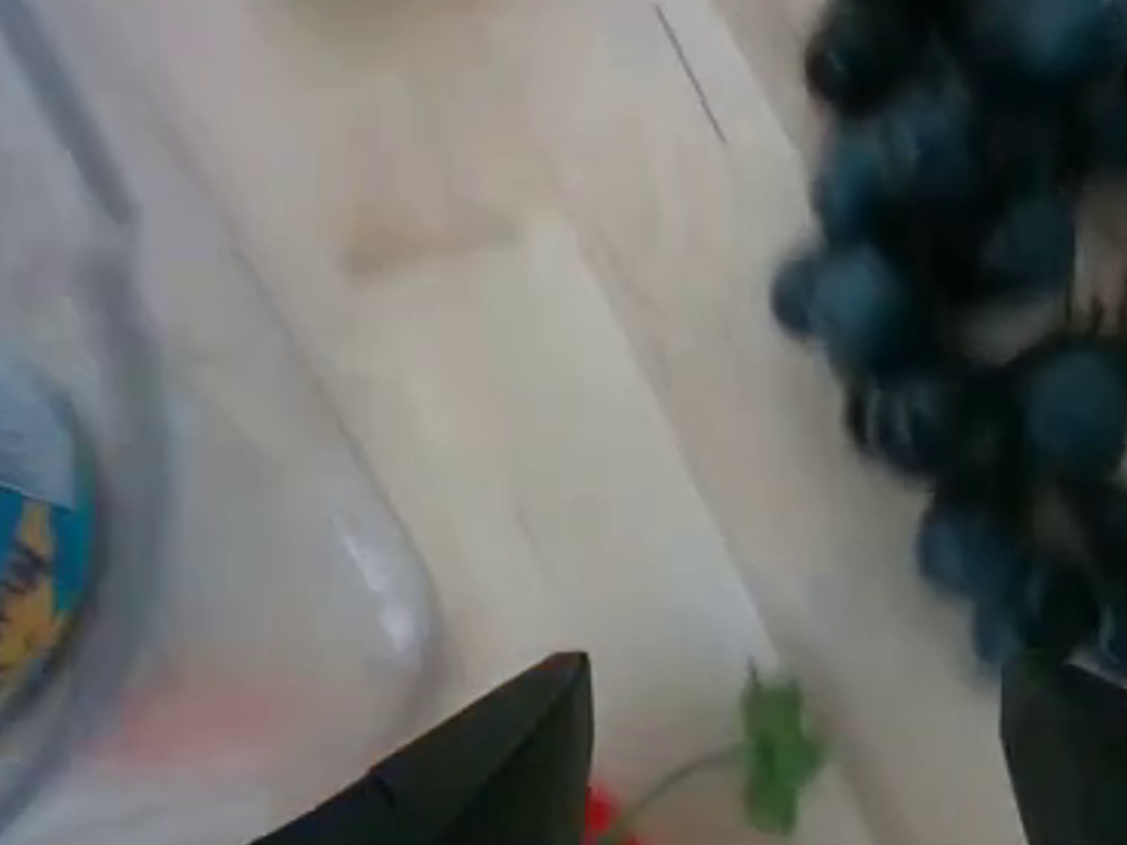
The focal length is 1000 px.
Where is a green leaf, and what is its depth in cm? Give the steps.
Location: (785, 751)
Opposite edges: (781, 677), (787, 833)
Size in pixels = sqrt((787 - 781)^2 + (833 - 677)^2) = 156 px
Real size: about 2.6 cm
Distance from the camera = focal length * real size / size in pixels = 1000 * 2.6 / 156 = 16.7 cm
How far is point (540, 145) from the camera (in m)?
0.197
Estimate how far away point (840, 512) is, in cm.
17.9
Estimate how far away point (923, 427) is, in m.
0.141
